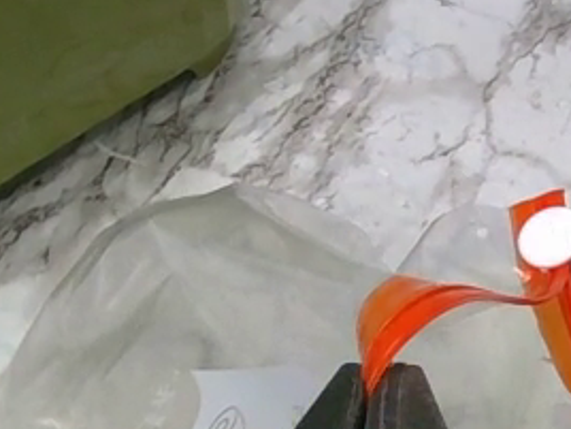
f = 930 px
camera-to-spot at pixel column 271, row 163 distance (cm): 43
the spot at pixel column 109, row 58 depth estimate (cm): 38
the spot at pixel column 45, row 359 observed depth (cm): 39
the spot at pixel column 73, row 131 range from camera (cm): 41
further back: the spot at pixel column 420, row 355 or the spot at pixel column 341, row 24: spot at pixel column 341, row 24
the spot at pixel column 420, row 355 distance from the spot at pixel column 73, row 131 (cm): 17
